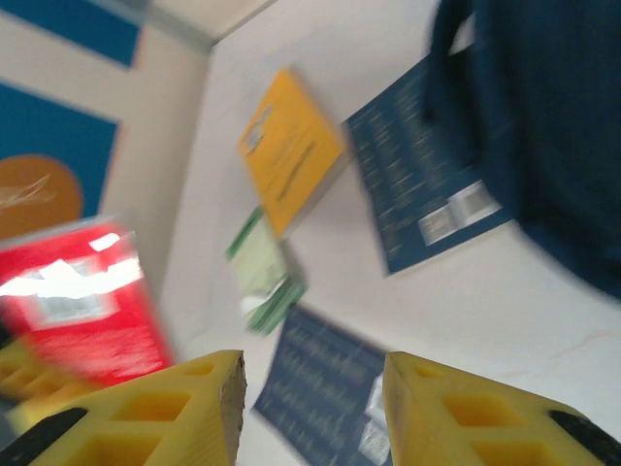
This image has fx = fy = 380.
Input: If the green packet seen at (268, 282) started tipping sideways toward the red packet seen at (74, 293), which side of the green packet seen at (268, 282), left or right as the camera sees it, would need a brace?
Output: left
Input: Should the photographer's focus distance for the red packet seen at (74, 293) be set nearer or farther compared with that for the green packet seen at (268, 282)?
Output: nearer
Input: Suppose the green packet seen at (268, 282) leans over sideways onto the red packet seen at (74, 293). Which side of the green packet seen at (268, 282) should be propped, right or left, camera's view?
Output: left
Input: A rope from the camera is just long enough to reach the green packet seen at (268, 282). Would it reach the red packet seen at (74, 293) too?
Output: yes
